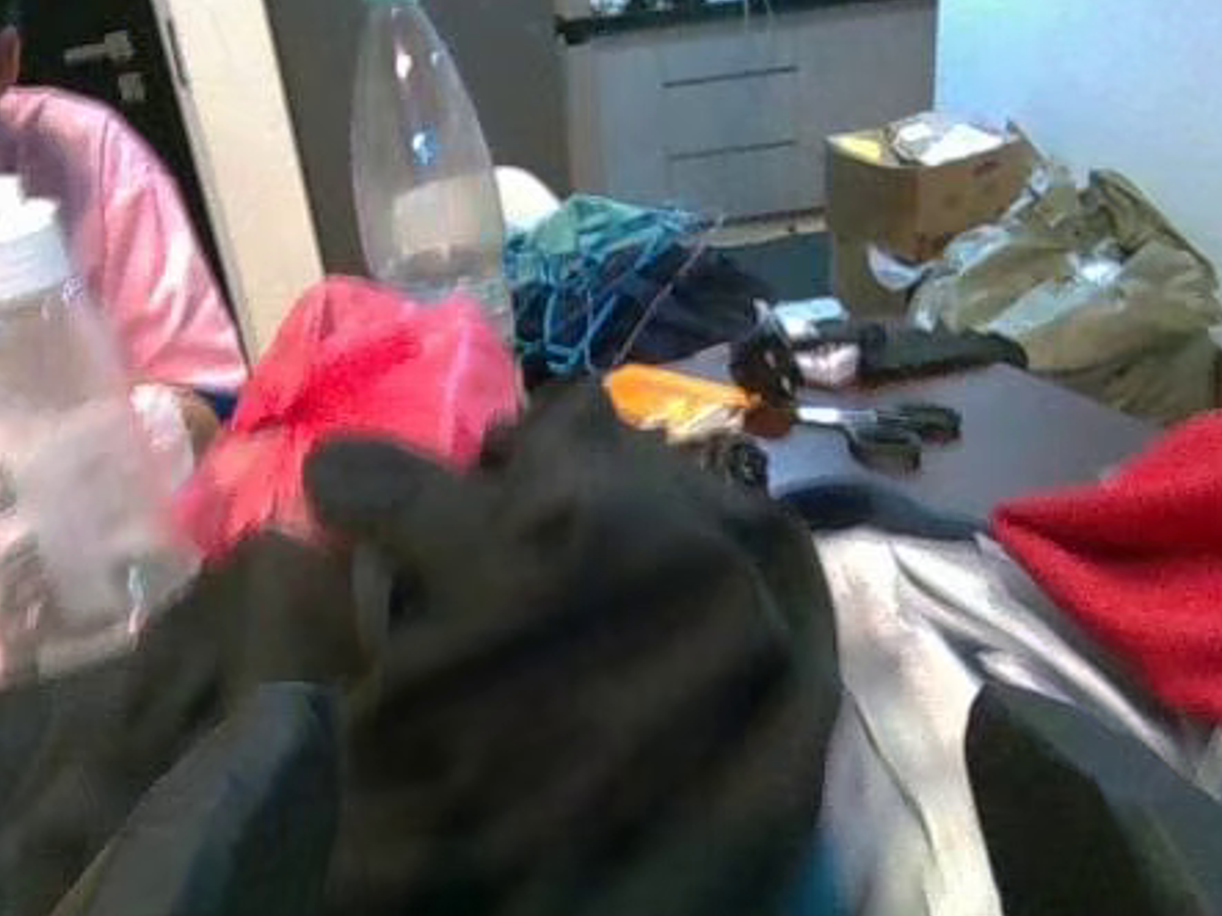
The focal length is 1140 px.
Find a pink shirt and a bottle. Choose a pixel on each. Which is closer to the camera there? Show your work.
Pink shirt: at (81, 158), depth ≈ 85.9 cm
Bottle: at (423, 172), depth ≈ 58.5 cm
Depths: 58.5 < 85.9
Closer: bottle
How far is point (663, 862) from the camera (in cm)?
20.1
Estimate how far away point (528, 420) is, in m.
0.275
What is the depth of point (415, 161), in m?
0.583
